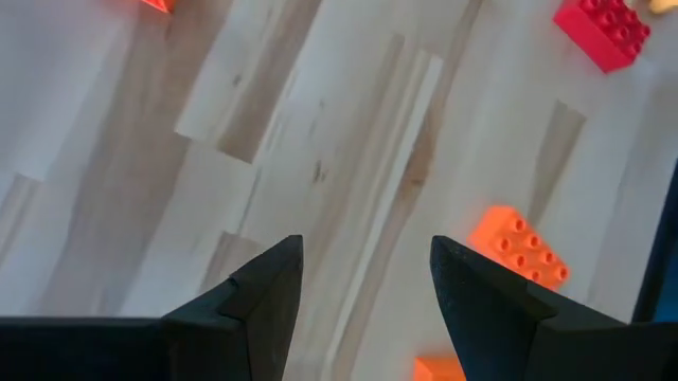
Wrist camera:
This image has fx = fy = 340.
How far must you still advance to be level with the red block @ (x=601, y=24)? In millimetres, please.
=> 166
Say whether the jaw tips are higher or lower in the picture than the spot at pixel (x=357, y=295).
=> higher
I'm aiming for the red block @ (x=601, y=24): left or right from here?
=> right
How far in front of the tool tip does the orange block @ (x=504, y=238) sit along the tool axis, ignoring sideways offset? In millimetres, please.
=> 93
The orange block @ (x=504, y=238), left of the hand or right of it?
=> right
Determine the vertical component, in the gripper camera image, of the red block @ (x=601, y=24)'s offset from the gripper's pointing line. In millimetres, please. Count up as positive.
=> 85
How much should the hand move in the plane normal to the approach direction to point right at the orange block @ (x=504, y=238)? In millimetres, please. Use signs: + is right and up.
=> (91, -43)
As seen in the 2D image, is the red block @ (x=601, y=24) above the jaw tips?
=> yes
